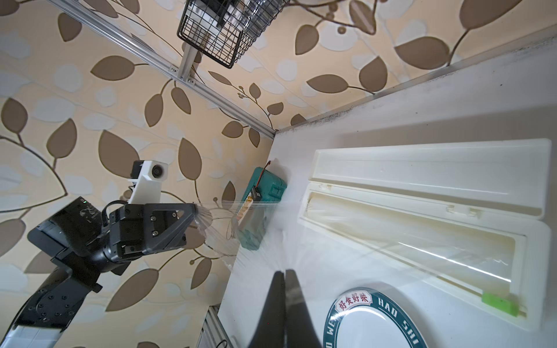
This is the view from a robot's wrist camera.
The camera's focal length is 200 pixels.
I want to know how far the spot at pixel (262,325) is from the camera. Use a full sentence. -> In camera coordinates, the spot at pixel (262,325) has a depth of 6.4 centimetres.
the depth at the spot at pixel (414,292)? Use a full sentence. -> From the viewpoint of this photo, the spot at pixel (414,292) is 29.0 centimetres away.
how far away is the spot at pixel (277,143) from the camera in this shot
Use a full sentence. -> From where the picture was taken, the spot at pixel (277,143) is about 82.2 centimetres away.
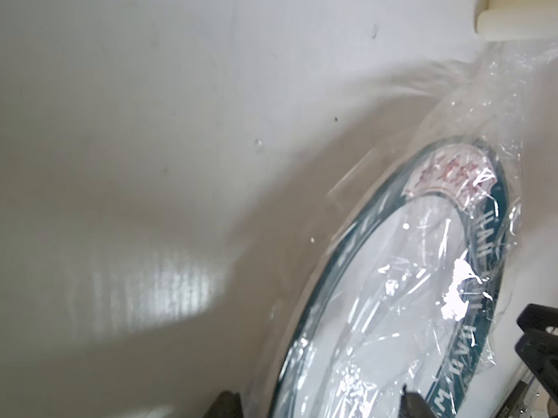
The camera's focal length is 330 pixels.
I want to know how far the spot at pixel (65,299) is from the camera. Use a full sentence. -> In camera coordinates, the spot at pixel (65,299) has a depth of 6.8 centimetres.
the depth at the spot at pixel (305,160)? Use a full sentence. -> From the viewpoint of this photo, the spot at pixel (305,160) is 9.2 centimetres away.
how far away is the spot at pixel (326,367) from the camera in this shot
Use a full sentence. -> From where the picture was taken, the spot at pixel (326,367) is about 12.2 centimetres away.
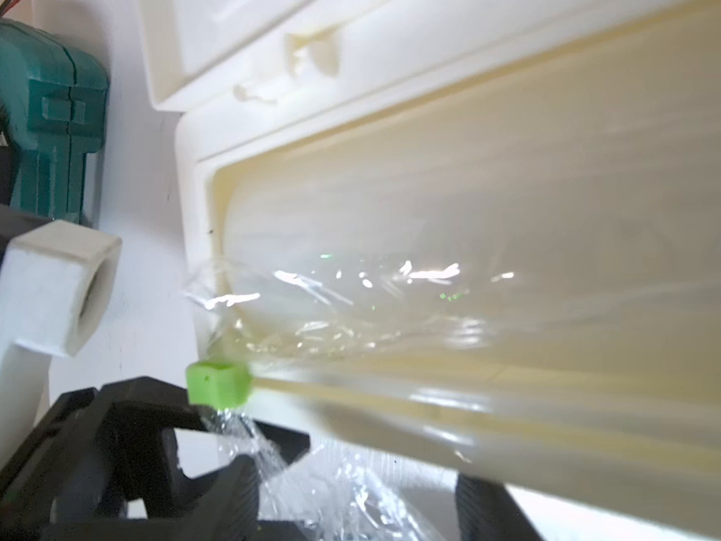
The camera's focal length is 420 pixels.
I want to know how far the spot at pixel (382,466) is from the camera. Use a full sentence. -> In camera coordinates, the spot at pixel (382,466) has a depth of 18.9 centimetres.
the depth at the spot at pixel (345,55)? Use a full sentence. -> From the viewpoint of this photo, the spot at pixel (345,55) is 9.0 centimetres away.
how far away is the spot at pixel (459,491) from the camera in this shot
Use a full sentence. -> From where the picture was taken, the spot at pixel (459,491) is about 9.6 centimetres away.
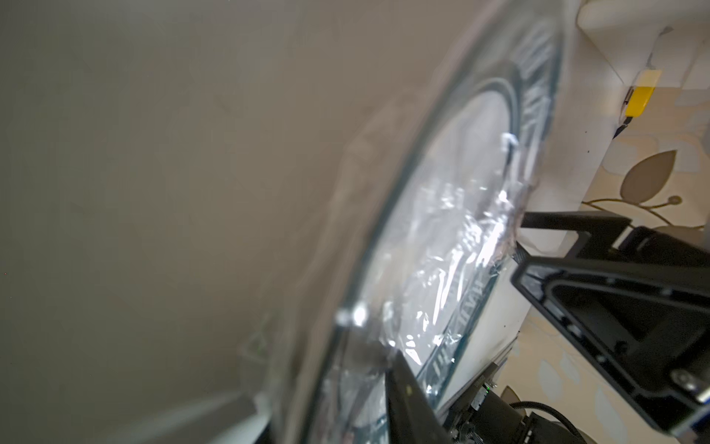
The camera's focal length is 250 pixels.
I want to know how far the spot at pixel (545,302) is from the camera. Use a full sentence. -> In camera coordinates, the spot at pixel (545,302) has a depth of 13.3 centimetres.
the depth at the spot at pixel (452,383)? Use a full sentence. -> From the viewpoint of this photo, the spot at pixel (452,383) is 28.5 centimetres away.
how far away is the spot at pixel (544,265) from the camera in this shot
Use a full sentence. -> From where the picture was taken, the spot at pixel (544,265) is about 12.9 centimetres away.
